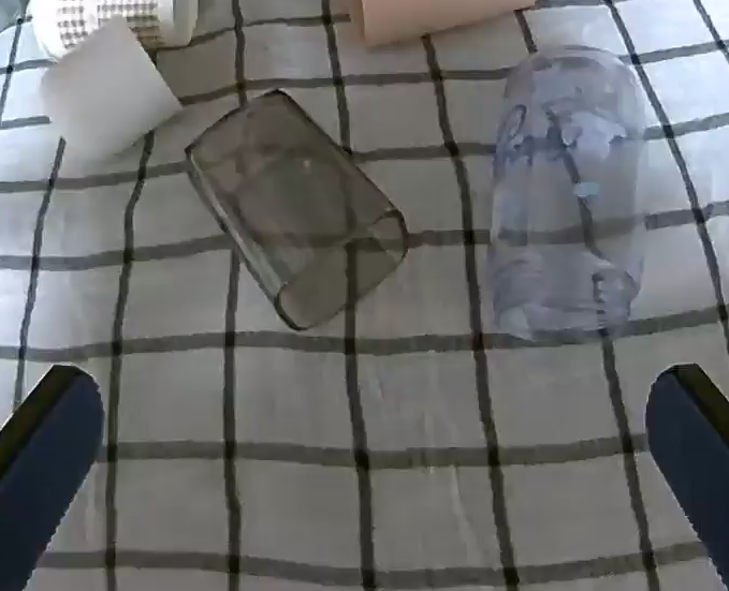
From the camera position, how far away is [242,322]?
0.32 metres

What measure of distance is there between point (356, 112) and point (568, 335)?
167 mm

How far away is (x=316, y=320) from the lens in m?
0.31

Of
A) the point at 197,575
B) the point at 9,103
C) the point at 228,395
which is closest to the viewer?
the point at 197,575

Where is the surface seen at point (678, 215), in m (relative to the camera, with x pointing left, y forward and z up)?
(-0.157, 0.304, 0.036)

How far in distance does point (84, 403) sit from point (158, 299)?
23.7 centimetres

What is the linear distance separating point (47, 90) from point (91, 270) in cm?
10.2

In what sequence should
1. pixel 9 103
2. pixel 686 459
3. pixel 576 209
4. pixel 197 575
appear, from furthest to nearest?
pixel 9 103
pixel 197 575
pixel 576 209
pixel 686 459

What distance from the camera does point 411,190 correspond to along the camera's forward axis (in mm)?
331

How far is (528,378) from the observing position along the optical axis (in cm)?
28.7

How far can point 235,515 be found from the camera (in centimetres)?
28.0

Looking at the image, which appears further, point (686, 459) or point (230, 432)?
point (230, 432)

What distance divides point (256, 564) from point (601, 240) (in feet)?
0.64

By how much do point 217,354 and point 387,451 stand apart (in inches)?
3.65

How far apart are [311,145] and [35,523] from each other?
226 millimetres

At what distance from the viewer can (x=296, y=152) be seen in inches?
11.11

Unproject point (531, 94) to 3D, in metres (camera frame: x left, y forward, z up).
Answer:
(-0.073, 0.269, 0.085)

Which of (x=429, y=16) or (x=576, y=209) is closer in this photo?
(x=576, y=209)

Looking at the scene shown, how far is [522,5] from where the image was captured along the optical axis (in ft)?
1.16

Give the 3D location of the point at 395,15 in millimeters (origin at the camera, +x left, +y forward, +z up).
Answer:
(-17, 331, 149)

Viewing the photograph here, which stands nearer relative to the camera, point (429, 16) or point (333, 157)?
point (333, 157)

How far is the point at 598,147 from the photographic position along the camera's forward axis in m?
0.25

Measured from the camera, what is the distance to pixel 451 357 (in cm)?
29.6
